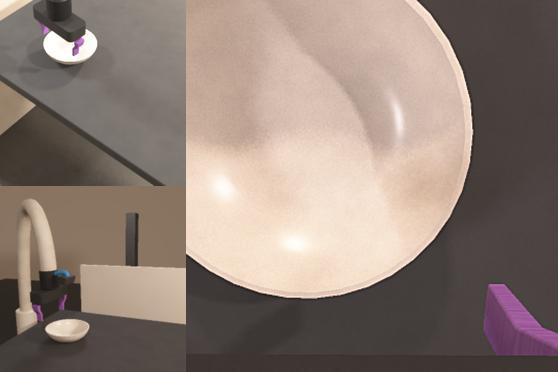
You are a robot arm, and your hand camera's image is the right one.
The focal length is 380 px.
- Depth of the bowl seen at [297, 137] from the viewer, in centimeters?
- ~19.4 centimeters
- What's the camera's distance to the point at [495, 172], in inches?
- ~8.0 inches
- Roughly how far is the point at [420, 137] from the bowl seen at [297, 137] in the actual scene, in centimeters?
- ~6.3 centimeters
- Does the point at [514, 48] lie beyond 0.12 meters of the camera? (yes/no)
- Yes
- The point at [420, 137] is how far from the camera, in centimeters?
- ~18.3 centimeters
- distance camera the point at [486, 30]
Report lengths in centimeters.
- ~18.6 centimeters
